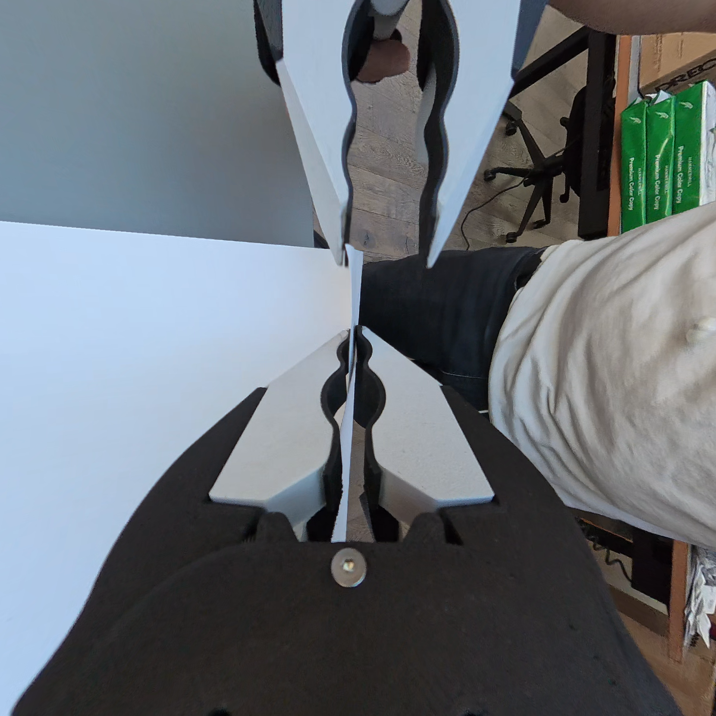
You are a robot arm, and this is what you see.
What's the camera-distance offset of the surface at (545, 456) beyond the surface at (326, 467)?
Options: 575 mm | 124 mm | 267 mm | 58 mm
267 mm
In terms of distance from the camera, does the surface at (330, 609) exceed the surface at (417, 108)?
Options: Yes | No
No
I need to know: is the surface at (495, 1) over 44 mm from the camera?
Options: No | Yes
Yes
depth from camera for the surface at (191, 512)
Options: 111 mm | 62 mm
62 mm
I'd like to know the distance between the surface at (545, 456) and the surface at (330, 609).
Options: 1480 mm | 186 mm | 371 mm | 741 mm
371 mm
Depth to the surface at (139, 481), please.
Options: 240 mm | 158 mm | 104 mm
158 mm
